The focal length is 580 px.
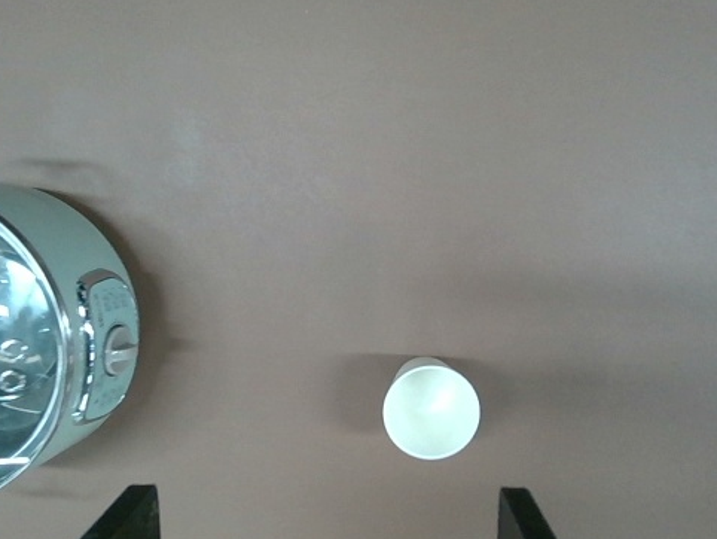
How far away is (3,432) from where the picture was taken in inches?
18.13

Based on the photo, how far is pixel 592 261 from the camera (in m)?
0.523

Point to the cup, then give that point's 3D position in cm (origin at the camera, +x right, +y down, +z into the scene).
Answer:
[433, 408], at (6.2, 11.4, 46.8)

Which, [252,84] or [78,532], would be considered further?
[78,532]

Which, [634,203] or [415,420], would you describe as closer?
[415,420]

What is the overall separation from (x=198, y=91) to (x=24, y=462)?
1.103 ft

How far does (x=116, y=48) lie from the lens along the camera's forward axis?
1.722ft

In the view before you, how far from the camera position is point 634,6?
1.666 ft

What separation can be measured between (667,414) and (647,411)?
18 mm

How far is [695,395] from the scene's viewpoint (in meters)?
0.527

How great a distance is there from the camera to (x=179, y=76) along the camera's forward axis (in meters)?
0.525

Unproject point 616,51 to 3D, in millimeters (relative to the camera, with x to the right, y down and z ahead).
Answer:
(226, -191, 510)

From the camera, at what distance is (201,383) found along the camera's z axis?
1.784 ft

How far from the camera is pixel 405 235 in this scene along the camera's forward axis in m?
0.528

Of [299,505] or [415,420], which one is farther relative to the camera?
[299,505]

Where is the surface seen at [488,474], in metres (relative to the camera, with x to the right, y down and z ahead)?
(0.125, 0.196, 0.540)

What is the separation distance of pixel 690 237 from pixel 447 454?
29.8 cm

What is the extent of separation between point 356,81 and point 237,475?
0.385 metres
